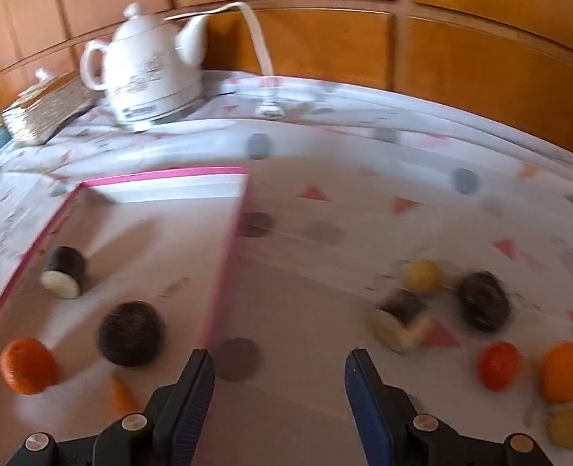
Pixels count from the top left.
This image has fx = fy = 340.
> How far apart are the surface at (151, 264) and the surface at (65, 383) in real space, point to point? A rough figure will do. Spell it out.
Eleven centimetres
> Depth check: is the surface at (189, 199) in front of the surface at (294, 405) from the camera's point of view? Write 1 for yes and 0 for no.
0
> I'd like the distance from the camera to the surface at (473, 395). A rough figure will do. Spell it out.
Sixteen centimetres
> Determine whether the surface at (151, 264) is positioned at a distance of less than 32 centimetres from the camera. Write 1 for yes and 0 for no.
1
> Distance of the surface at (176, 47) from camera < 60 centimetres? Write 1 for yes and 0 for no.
1
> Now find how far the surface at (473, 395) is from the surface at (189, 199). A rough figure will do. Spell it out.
Twenty-eight centimetres
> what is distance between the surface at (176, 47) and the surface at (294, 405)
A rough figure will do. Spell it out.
Forty-seven centimetres
